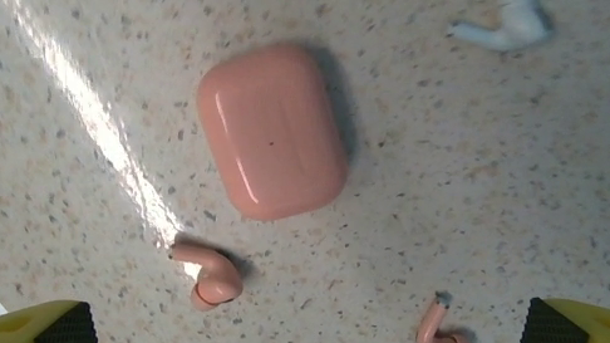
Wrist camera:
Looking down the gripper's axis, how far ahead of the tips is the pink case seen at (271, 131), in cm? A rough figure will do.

8

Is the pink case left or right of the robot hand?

left

